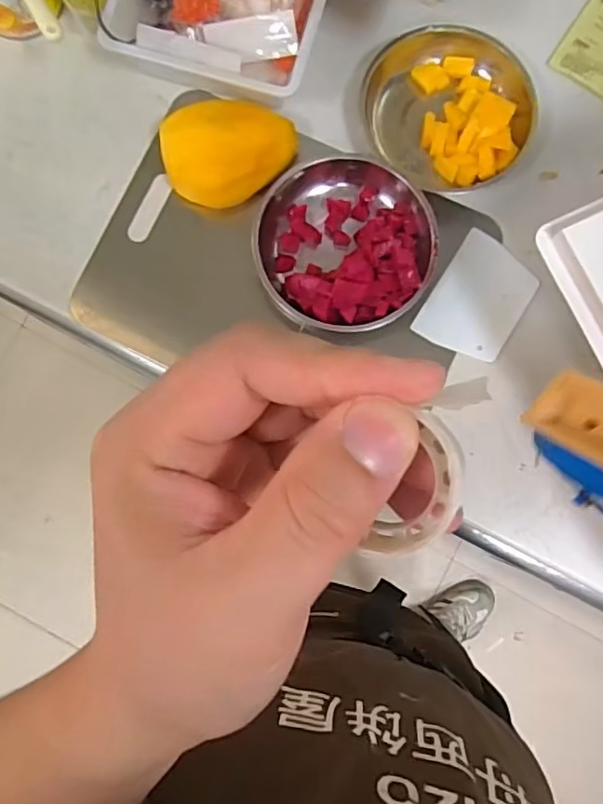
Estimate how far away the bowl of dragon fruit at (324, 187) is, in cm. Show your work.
Opposite edges: (250, 244), (438, 244)
True span ≈ 19.6 cm
Span in the image = 438 - 250 = 188 px
Focal length ≈ 580 px
Depth = focal length · true span / span in the image = 580 · 19.6 / 188 = 60.5 cm
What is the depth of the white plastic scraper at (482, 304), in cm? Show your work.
Opposite edges: (502, 244), (439, 347)
True span ≈ 13.0 cm
Span in the image = √((502 - 439)² + (347 - 244)²) = 121 px
Depth = focal length · true span / span in the image = 580 · 13.0 / 121 = 62.3 cm
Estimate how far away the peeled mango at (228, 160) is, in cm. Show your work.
Opposite edges: (160, 152), (297, 152)
True span ≈ 14.7 cm
Span in the image = 297 - 160 = 137 px
Depth = focal length · true span / span in the image = 580 · 14.7 / 137 = 62.2 cm
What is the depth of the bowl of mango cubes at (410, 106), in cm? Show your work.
Opposite edges: (362, 109), (537, 109)
True span ≈ 19.1 cm
Span in the image = 537 - 362 = 175 px
Depth = focal length · true span / span in the image = 580 · 19.1 / 175 = 63.3 cm
